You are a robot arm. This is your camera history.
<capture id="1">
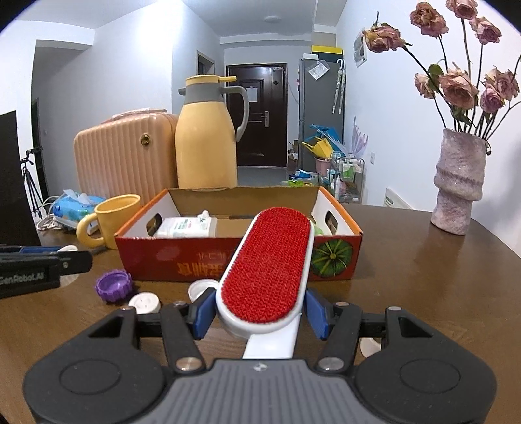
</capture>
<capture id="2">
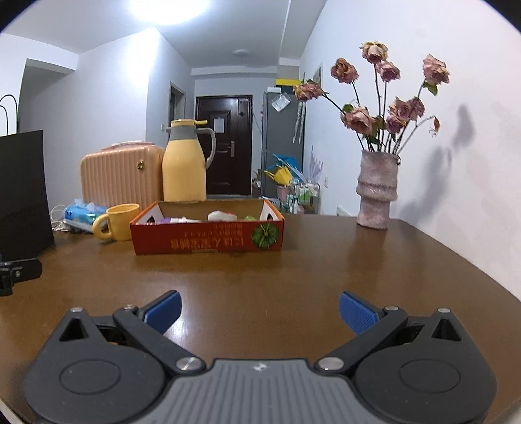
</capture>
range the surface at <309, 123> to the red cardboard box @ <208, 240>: 8.9 ft.
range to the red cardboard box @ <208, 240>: 1.6 ft.
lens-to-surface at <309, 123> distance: 8.9 ft.
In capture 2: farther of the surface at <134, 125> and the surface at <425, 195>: The surface at <134, 125>.
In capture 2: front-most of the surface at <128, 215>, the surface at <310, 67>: The surface at <128, 215>.
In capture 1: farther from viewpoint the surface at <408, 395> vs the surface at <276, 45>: The surface at <276, 45>.
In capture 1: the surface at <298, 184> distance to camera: 9.1 ft.
